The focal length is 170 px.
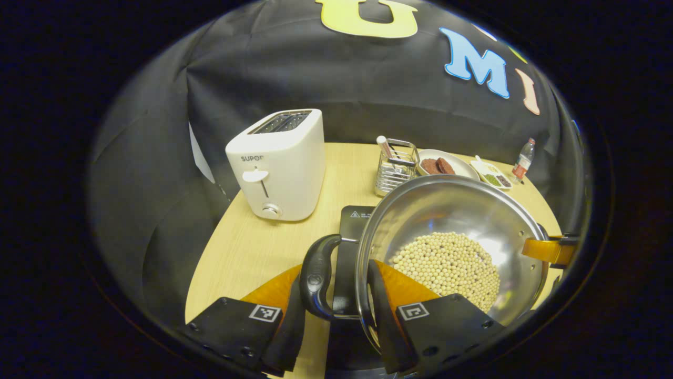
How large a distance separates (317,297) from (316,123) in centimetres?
28.3

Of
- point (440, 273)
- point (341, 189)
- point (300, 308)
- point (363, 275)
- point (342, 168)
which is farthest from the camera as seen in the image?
point (342, 168)

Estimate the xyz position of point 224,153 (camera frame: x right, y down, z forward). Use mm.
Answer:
(-464, -176, 567)

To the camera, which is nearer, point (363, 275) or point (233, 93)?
point (363, 275)

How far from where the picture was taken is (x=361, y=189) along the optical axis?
0.376 metres

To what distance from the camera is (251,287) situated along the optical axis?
0.195 metres

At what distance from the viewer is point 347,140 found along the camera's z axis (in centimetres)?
55.2

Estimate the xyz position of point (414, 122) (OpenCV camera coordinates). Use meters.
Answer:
(0.261, -0.265, 0.481)

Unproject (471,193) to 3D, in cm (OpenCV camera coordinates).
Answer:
(20.5, 0.3, 19.6)

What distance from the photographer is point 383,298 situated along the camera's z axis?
8.0cm

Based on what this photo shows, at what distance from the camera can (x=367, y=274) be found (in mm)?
117

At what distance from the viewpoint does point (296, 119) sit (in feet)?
0.961

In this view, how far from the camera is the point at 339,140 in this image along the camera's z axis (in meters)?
0.555

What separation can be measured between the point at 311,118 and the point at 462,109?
1.811ft

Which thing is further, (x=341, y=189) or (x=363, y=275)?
(x=341, y=189)

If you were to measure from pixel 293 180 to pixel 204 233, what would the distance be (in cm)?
53.3

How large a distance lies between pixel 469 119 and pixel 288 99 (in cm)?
64.9

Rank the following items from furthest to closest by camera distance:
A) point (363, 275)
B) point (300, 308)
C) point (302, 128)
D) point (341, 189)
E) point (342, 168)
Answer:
point (342, 168) → point (341, 189) → point (302, 128) → point (363, 275) → point (300, 308)

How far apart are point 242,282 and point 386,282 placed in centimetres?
22.7

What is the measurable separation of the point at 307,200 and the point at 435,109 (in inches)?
20.89

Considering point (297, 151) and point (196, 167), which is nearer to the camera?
point (297, 151)

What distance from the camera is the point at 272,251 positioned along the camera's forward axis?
0.824 ft

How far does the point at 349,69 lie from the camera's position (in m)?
0.370
